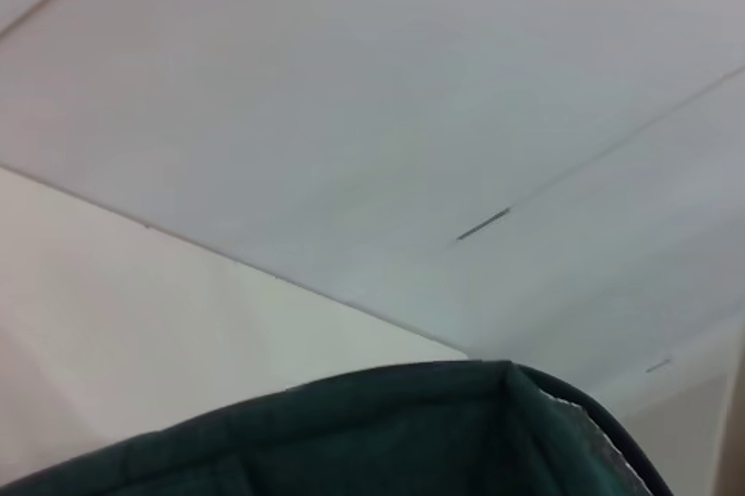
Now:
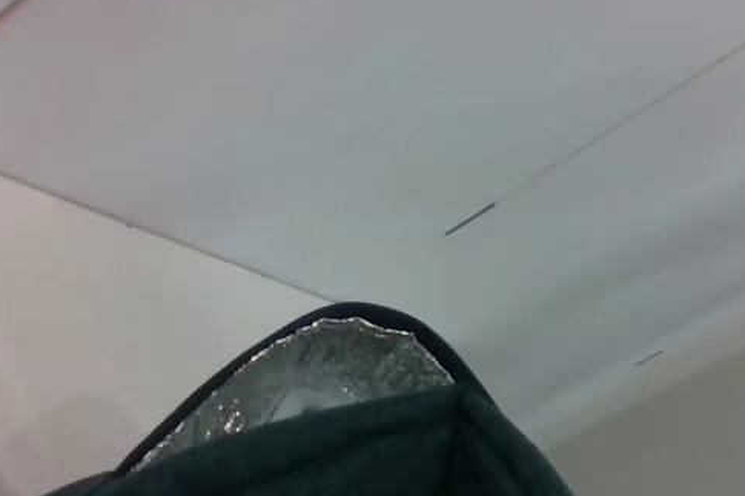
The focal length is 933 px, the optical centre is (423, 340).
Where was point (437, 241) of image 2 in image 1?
[448, 247]
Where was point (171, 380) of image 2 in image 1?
[183, 379]
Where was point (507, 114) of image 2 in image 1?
[521, 123]
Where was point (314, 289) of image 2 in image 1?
[325, 291]
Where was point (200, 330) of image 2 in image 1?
[213, 331]
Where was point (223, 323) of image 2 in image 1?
[235, 324]
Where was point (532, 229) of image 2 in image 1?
[543, 236]
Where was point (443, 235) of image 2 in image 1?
[454, 241]
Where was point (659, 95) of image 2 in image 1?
[673, 107]
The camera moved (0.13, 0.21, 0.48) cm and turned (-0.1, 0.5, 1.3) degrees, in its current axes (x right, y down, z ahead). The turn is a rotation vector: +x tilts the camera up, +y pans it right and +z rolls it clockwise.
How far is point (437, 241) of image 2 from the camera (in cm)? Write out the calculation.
Match in image 1: (448, 247)
Lens distortion: small
Corrected for the turn = (448, 247) rotated by (0.1, -0.5, -1.3) degrees = (438, 245)
Disparity in y = 245 − 241 = 4 px, too small to triangulate
Depth by eye ≈ 67.2 cm
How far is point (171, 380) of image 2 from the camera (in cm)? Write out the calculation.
Match in image 1: (183, 379)
Lens distortion: small
Corrected for the turn = (183, 379) rotated by (0.1, -0.5, -1.3) degrees = (175, 383)
Disparity in x = 175 − 171 = 4 px, too small to triangulate
Depth by eye ≈ 46.3 cm
